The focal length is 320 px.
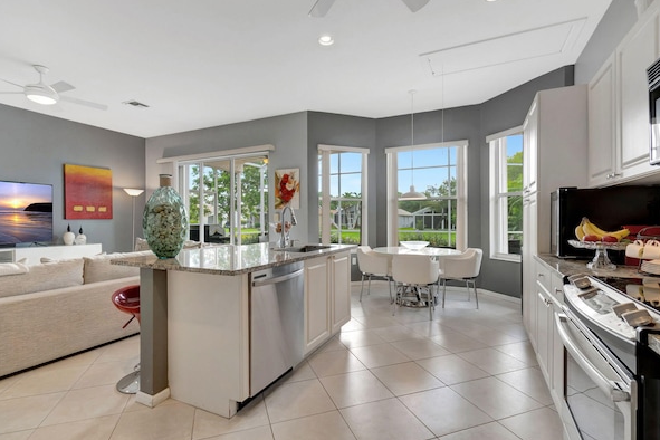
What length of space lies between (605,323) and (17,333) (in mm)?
3514

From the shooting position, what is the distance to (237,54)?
11.3ft

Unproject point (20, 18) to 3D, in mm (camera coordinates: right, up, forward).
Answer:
(-2644, 1722, 2805)

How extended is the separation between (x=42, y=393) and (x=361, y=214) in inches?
174

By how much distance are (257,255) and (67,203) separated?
204 inches

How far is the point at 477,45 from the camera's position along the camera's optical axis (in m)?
3.24

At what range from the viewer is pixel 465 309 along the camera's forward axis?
4.10 metres

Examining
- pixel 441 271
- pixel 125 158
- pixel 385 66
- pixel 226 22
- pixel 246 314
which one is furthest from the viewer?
pixel 125 158

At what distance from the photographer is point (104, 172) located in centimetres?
619

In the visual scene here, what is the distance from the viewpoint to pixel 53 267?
2.69m

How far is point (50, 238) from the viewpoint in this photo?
5.41m

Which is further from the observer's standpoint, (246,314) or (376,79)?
(376,79)

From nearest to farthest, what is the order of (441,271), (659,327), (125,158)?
(659,327) < (441,271) < (125,158)

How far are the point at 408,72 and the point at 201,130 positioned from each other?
4.24m

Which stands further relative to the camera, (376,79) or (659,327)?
(376,79)

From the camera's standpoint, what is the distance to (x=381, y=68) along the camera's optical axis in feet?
12.4

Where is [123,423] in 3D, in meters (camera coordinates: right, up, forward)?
(-1.18, -1.17, 1.83)

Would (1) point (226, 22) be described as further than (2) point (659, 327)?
Yes

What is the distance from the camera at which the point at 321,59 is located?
11.7 ft

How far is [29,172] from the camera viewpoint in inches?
206

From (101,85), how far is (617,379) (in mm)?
5493

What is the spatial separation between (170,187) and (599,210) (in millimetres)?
3130

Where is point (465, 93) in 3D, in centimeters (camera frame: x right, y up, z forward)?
(193, 180, 455)
